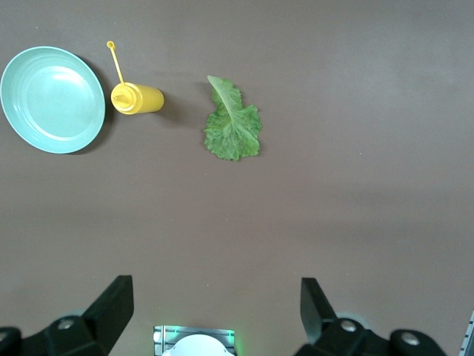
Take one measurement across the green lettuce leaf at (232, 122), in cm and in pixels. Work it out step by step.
Physical size: about 14.0 cm
Edge pixels: (230, 159), (235, 87)
Size in pixels = sqrt((235 - 230)^2 + (159 - 87)^2) = 72 px
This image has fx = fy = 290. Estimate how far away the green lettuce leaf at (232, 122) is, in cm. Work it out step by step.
Distance = focal length * physical size / size in pixels = 290 * 14.0 / 72 = 56.4 cm
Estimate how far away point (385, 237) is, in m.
0.637
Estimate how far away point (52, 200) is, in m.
0.619
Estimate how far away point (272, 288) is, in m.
0.668
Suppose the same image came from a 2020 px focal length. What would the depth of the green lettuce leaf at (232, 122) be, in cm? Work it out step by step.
Distance = focal length * physical size / size in pixels = 2020 * 14.0 / 72 = 392.8 cm
